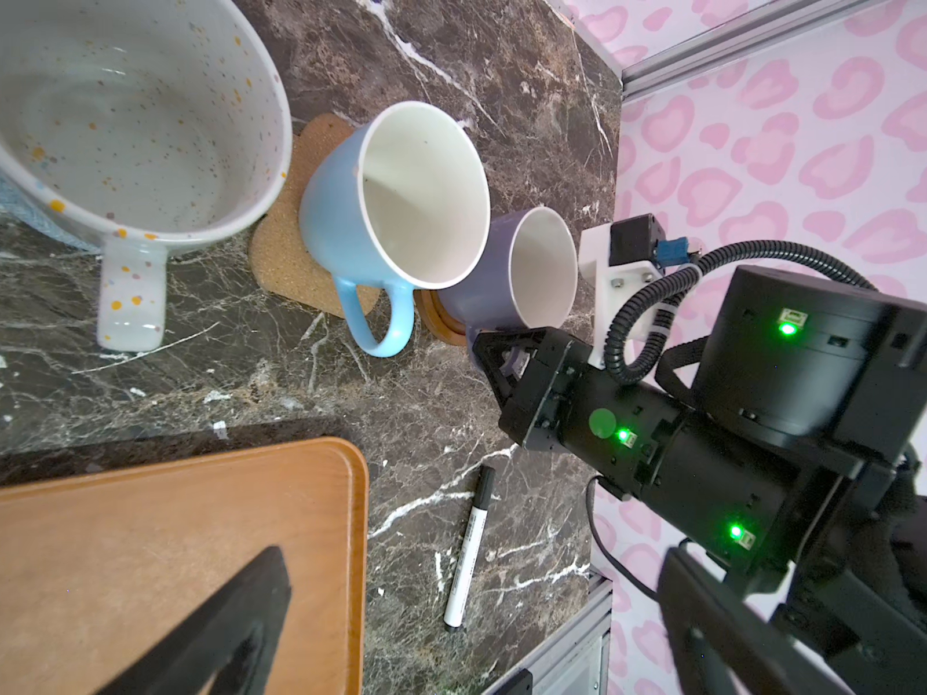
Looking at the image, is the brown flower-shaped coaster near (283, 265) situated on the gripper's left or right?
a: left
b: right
a
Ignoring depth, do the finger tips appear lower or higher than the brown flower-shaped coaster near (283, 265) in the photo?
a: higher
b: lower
b
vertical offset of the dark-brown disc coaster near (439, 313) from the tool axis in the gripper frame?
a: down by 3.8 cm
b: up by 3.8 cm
a
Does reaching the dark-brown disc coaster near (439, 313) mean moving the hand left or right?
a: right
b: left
b
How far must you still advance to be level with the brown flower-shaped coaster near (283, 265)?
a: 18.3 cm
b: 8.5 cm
a
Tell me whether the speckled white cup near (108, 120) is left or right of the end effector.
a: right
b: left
b
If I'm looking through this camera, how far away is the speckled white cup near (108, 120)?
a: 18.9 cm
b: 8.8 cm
a
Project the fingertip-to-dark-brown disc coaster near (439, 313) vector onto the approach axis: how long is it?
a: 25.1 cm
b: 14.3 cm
a
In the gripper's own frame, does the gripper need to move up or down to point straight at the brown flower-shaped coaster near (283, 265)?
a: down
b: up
b
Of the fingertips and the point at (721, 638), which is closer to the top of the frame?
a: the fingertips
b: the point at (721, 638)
a
